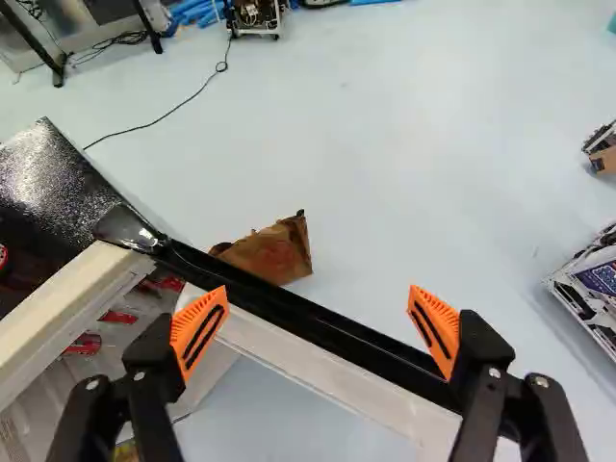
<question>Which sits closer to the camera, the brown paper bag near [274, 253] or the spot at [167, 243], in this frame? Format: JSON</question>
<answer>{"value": "spot at [167, 243]"}</answer>
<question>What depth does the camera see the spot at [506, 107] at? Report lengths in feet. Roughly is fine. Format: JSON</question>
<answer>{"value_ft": 5}</answer>
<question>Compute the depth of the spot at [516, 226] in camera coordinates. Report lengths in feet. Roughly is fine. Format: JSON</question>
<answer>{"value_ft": 4}</answer>
